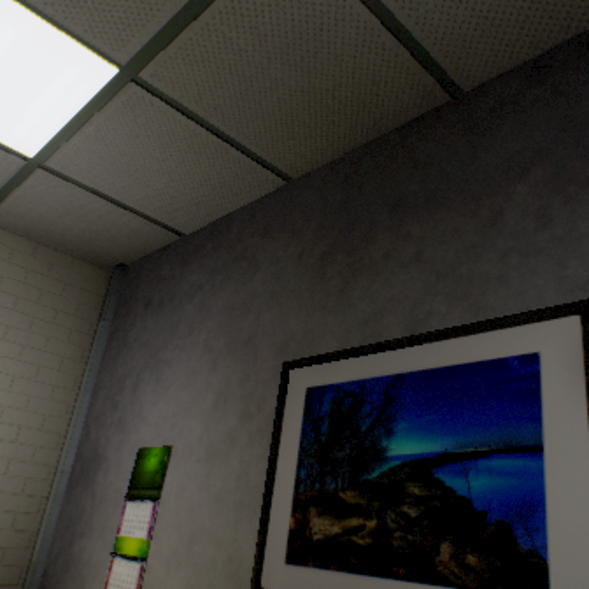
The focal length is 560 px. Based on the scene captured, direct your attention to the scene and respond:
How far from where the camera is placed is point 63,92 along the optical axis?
2566 mm

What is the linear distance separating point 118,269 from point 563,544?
3.49 m

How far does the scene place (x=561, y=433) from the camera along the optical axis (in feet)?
4.60

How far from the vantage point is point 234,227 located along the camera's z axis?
3.20 metres

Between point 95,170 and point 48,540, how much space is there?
2.16 meters

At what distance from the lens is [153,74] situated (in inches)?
93.6

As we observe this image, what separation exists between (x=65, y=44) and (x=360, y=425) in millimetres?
1840

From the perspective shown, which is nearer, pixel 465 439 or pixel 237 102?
pixel 465 439

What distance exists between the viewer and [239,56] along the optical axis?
2.21m

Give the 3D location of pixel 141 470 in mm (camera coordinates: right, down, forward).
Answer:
(-767, 908, 2969)

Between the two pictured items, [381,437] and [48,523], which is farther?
[48,523]

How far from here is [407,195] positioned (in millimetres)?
2210

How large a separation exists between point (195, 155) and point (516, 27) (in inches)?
62.4

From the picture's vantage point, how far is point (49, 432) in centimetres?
382

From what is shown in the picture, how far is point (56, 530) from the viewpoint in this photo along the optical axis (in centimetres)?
346

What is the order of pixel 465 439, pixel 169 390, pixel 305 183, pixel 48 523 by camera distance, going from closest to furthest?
pixel 465 439 < pixel 305 183 < pixel 169 390 < pixel 48 523

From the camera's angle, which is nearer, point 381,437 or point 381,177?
point 381,437

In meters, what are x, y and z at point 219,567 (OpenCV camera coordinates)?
(-0.28, 1.08, 2.25)

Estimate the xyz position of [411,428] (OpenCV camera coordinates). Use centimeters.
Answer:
(39, 44, 178)

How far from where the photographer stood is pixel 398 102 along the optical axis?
89.9 inches

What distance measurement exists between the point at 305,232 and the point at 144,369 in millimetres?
1378

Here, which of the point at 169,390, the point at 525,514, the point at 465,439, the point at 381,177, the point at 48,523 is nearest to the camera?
the point at 525,514

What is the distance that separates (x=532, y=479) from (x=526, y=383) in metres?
0.27
